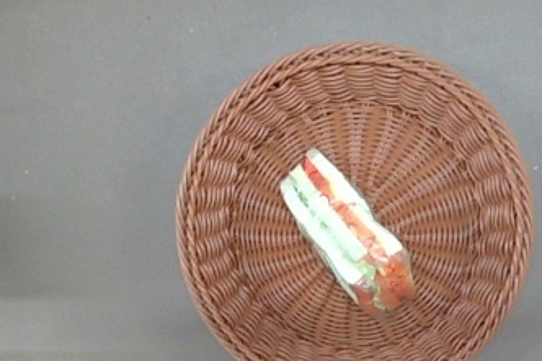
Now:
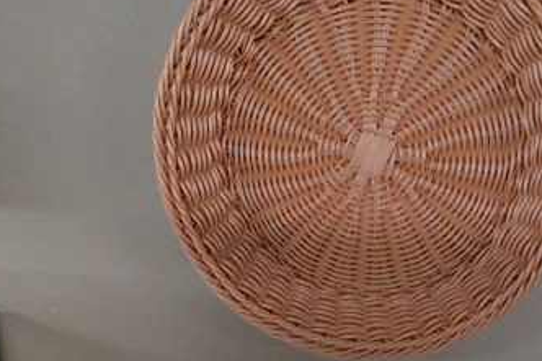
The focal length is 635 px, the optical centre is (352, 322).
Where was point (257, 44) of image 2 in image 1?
[255, 151]
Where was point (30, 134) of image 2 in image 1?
[67, 236]
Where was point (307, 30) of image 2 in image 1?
[295, 137]
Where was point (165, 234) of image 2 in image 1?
[184, 310]
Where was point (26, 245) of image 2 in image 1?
[64, 329]
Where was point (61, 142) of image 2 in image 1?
[93, 240]
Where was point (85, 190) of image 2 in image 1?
[115, 278]
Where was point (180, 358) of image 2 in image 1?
out of view
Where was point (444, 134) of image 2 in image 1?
[413, 211]
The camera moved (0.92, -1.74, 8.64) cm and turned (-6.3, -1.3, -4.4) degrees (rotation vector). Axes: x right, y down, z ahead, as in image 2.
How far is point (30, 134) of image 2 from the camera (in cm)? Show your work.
In image 1: (67, 236)
Lens distortion: small
Without the rotation = (67, 236) rotated by (6.3, 1.3, 4.4) degrees = (88, 143)
Disparity in x = 88 - 30 = 58 px
Pixels from centre = 88 - 352 = -264 px
Depth = (focal length × move right - pixels from centre × move ahead) / disparity = (635 × 0.92 - (-264) × 8.64) / 58 = (584.2 - (-2280.96)) / 58 = 2865.16 / 58 = 49.4 cm
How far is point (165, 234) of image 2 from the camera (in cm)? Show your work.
In image 1: (184, 310)
Lens distortion: small
Without the rotation = (184, 310) rotated by (6.3, 1.3, 4.4) degrees = (202, 228)
Disparity in x = 202 - 165 = 37 px
Pixels from centre = 202 - 352 = -150 px
Depth = (focal length × move right - pixels from centre × move ahead) / disparity = (635 × 0.92 - (-150) × 8.64) / 37 = (584.2 - (-1296)) / 37 = 1880.2 / 37 = 50.8 cm
